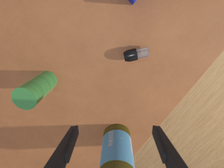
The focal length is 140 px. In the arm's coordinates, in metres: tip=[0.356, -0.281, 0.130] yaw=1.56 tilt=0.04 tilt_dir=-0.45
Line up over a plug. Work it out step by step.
Plug: pixel (135, 54)
Where the gripper would land: (115, 85)
Offset right in the picture: about 0.025 m
Offset up in the picture: about 0.049 m
Picture right, in the arm's axes = (cos(yaw), sin(yaw)) = (cos(1.56), sin(1.56)) = (0.011, 1.000)
Picture up, in the arm's axes = (-sin(yaw), cos(yaw)) = (-1.000, 0.011)
Move = offset right * picture right + offset up * picture up = 0.025 * (0.011, 1.000) + 0.049 * (-1.000, 0.011) = (-0.049, 0.026) m
Goal = tip + move = (0.356, -0.281) + (-0.049, 0.026) = (0.307, -0.255) m
Distance to move = sqrt((-0.049)^2 + 0.026^2) = 0.055 m
Lined up to begin with (within 0.02 m)? 0.055 >= 0.02, so no
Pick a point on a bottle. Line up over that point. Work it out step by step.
Bottle: pixel (116, 147)
Where the gripper would land: (115, 85)
Offset right in the picture: about 0.001 m
Offset up in the picture: about -0.070 m
Picture right, in the arm's axes = (cos(yaw), sin(yaw)) = (cos(1.56), sin(1.56)) = (0.011, 1.000)
Picture up, in the arm's axes = (-sin(yaw), cos(yaw)) = (-1.000, 0.011)
Move = offset right * picture right + offset up * picture up = 0.001 * (0.011, 1.000) + (-0.070) * (-1.000, 0.011) = (0.070, 0.000) m
Goal = tip + move = (0.356, -0.281) + (0.070, 0.000) = (0.426, -0.281) m
Distance to move = sqrt(0.070^2 + 0.000^2) = 0.070 m
Lined up to begin with (within 0.02 m)? 0.070 >= 0.02, so no
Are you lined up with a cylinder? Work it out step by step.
Cylinder: pixel (34, 90)
Where the gripper would land: (115, 85)
Offset right in the picture: about -0.091 m
Offset up in the picture: about 0.018 m (as if seen from straight overhead; perspective puts the point's pixel below the landing spot)
Picture right, in the arm's axes = (cos(yaw), sin(yaw)) = (cos(1.56), sin(1.56)) = (0.011, 1.000)
Picture up, in the arm's axes = (-sin(yaw), cos(yaw)) = (-1.000, 0.011)
Move = offset right * picture right + offset up * picture up = -0.091 * (0.011, 1.000) + 0.018 * (-1.000, 0.011) = (-0.019, -0.091) m
Goal = tip + move = (0.356, -0.281) + (-0.019, -0.091) = (0.337, -0.372) m
Distance to move = sqrt((-0.019)^2 + (-0.091)^2) = 0.093 m
Lined up (within 0.02 m)? 0.093 >= 0.02, so no
